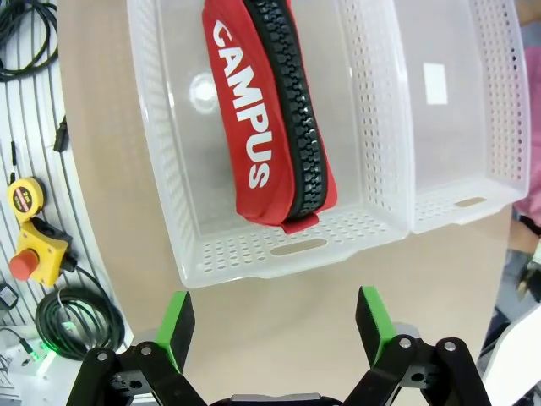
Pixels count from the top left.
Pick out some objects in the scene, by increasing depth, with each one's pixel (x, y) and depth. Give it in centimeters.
red pencil case: [283, 177], 21.8 cm
white plastic basket: [354, 63], 28.4 cm
white plastic basket: [465, 60], 31.3 cm
coiled black cable: [102, 323], 44.1 cm

